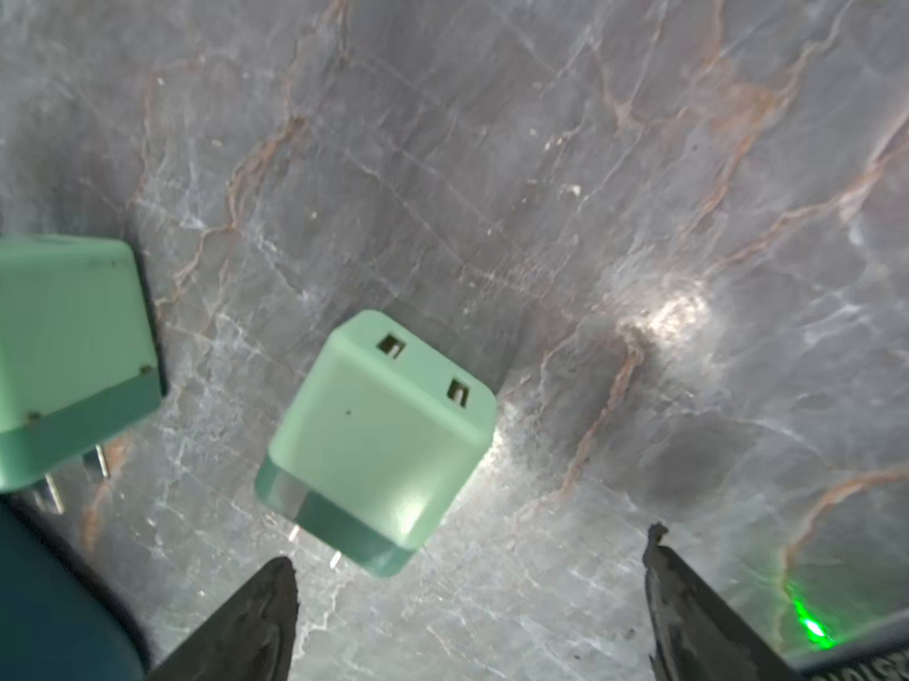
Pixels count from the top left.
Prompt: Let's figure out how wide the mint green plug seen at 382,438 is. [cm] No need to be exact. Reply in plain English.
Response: To grasp the mint green plug seen at 382,438, the gripper must open about 4 centimeters.

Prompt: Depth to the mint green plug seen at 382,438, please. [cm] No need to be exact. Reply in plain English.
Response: The camera is separated from the mint green plug seen at 382,438 by 9 centimeters.

